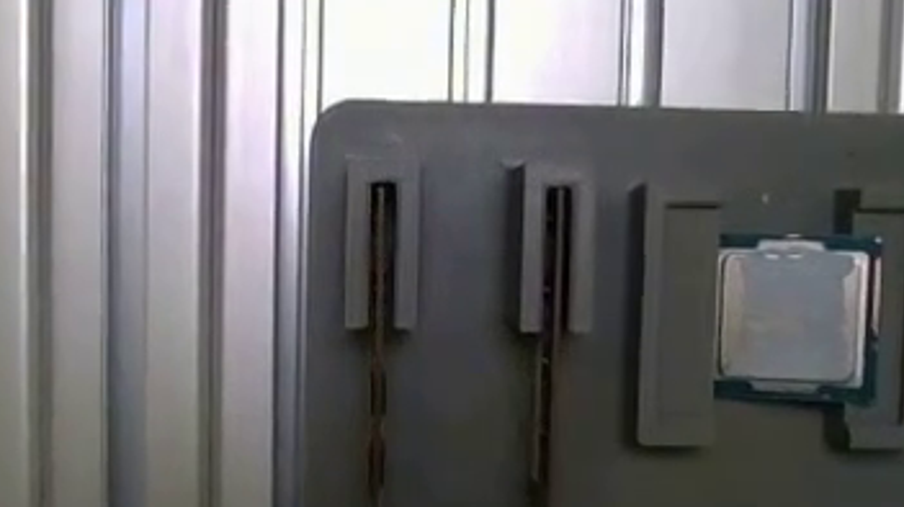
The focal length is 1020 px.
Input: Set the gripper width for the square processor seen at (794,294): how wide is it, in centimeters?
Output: That'd be about 3.3 centimeters.
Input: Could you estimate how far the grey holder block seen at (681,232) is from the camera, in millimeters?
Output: Close to 220 millimeters.
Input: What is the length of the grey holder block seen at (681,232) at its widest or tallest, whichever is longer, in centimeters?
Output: About 5.3 centimeters.
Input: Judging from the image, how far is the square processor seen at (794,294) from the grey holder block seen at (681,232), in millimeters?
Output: It's about 29 millimeters.
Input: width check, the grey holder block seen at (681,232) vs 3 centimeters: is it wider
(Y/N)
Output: N
